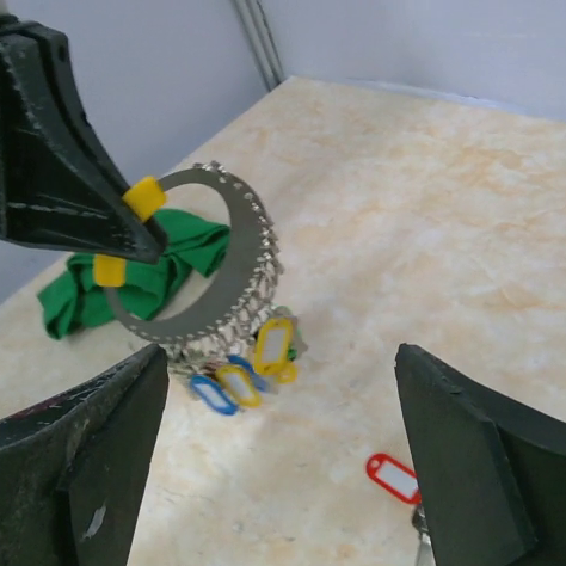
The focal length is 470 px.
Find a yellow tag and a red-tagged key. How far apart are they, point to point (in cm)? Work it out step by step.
Yellow tag: at (275, 337), depth ≈ 30.1 cm
Red-tagged key: at (386, 471), depth ≈ 34.4 cm
Offset in the image plane ≈ 13.0 cm
Depth offset = 34.4 − 30.1 = 4.3 cm
Total distance = √(offset in the image plane² + depth offset²) = √(13.0² + 4.3²) = 13.7 cm
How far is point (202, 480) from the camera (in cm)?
38.8
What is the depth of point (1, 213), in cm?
23.3
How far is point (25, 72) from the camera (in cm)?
20.3
